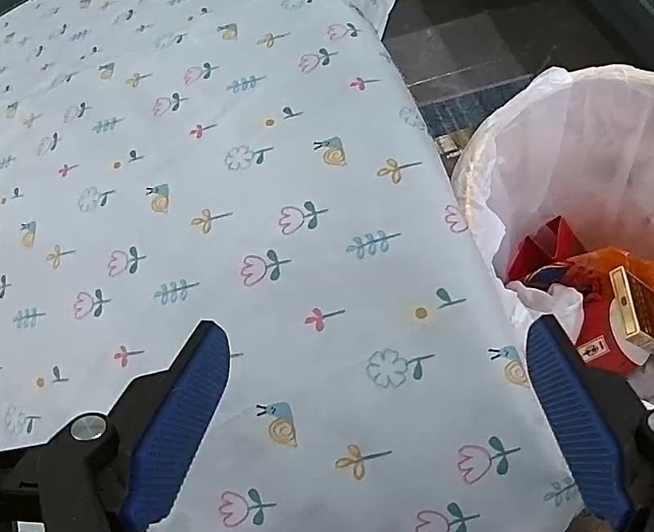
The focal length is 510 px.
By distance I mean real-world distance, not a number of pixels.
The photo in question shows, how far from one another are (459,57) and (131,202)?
29.82 inches

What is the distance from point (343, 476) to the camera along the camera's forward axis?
0.19m

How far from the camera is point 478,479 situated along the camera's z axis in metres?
0.17

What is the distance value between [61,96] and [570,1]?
981 millimetres

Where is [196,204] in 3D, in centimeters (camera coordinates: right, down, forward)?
(-6.8, -3.1, 25.6)

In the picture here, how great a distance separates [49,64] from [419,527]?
413mm

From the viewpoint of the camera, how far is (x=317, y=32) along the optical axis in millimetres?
294

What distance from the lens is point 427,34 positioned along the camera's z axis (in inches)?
34.74

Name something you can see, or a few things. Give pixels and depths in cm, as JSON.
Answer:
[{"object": "table", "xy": [111, 181], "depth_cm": 27.6}]

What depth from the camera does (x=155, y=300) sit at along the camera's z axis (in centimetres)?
23.7

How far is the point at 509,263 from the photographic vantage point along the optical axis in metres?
0.43

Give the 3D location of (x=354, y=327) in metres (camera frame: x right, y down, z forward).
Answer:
(0.011, 0.026, 0.211)

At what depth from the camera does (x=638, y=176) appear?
13.74 inches

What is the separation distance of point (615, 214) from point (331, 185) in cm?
29.5

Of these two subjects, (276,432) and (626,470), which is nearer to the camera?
(626,470)

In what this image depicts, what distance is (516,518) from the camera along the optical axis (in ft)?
0.54

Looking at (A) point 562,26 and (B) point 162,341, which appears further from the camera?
(A) point 562,26

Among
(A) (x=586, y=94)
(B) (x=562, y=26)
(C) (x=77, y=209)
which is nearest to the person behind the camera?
(C) (x=77, y=209)
